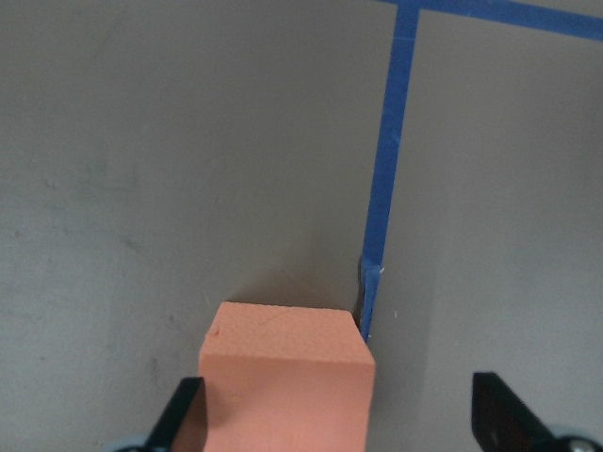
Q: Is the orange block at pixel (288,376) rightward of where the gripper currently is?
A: no
